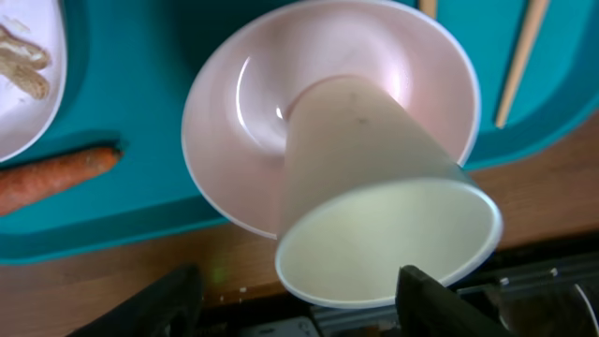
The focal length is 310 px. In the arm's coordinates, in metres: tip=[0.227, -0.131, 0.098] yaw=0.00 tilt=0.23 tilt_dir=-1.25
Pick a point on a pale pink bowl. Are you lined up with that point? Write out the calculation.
Pale pink bowl: pixel (316, 40)
Where the gripper would land: (295, 250)
Error right in the image ≈ 0.014 m
Error up in the image ≈ 0.044 m
Image right, in the arm's axes = (cos(yaw), sin(yaw)) = (cos(0.00), sin(0.00)) = (1.000, 0.000)
Image up, in the arm's axes = (-sin(yaw), cos(yaw)) = (0.000, 1.000)
Move = error right × image right + error up × image up = 0.014 × (1.000, 0.000) + 0.044 × (0.000, 1.000) = (0.014, 0.044) m
Target = tip + move = (0.227, -0.131) + (0.014, 0.044) = (0.241, -0.087) m
Length of the move = √(0.014² + 0.044²) = 0.046 m
Lined up (within 0.02 m)? 0.046 ≥ 0.02, so no
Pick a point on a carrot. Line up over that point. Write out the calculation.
Carrot: pixel (38, 179)
Where the gripper would land: (295, 250)
Error right in the image ≈ -0.139 m
Error up in the image ≈ -0.024 m, ignoring height (the point only appears above the landing spot because of the viewpoint)
Image right, in the arm's axes = (cos(yaw), sin(yaw)) = (cos(0.00), sin(0.00)) = (1.000, 0.000)
Image up, in the arm's axes = (-sin(yaw), cos(yaw)) = (0.000, 1.000)
Move = error right × image right + error up × image up = -0.139 × (1.000, 0.000) + (-0.024) × (0.000, 1.000) = (-0.139, -0.024) m
Target = tip + move = (0.227, -0.131) + (-0.139, -0.024) = (0.088, -0.155) m
Length of the move = √((-0.139)² + (-0.024)²) = 0.141 m
Lined up before the move (within 0.02 m)? 0.141 ≥ 0.02, so no
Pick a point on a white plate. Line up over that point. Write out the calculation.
White plate: pixel (30, 17)
Where the gripper would land: (295, 250)
Error right in the image ≈ -0.109 m
Error up in the image ≈ 0.055 m
Image right, in the arm's axes = (cos(yaw), sin(yaw)) = (cos(0.00), sin(0.00)) = (1.000, 0.000)
Image up, in the arm's axes = (-sin(yaw), cos(yaw)) = (0.000, 1.000)
Move = error right × image right + error up × image up = -0.109 × (1.000, 0.000) + 0.055 × (0.000, 1.000) = (-0.109, 0.055) m
Target = tip + move = (0.227, -0.131) + (-0.109, 0.055) = (0.118, -0.076) m
Length of the move = √((-0.109)² + 0.055²) = 0.122 m
Lined up before the move (within 0.02 m)? 0.122 ≥ 0.02, so no
